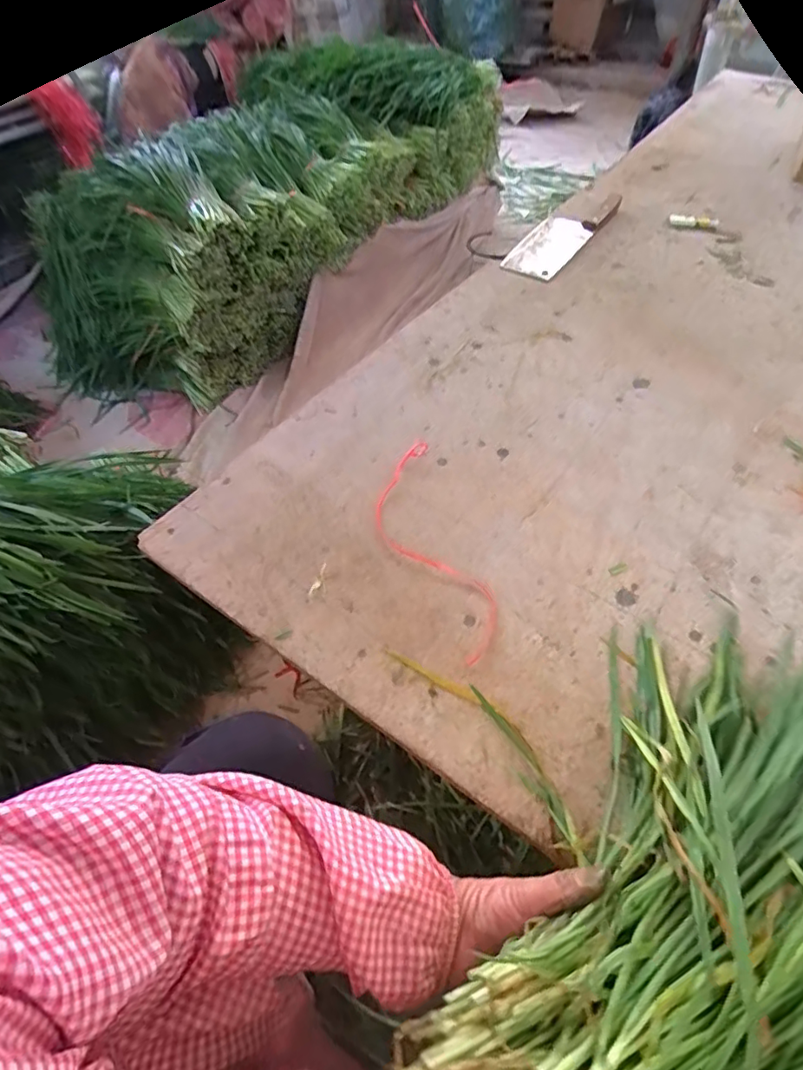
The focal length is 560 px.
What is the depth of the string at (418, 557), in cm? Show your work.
Edge pixels: (395, 466), (481, 660)
True span ~ 20.6 cm
Span in pixels = sqrt((481 - 395)**2 + (660 - 466)**2) = 212 px
Depth = focal length * true span / span in pixels = 560 * 20.6 / 212 = 54.4 cm
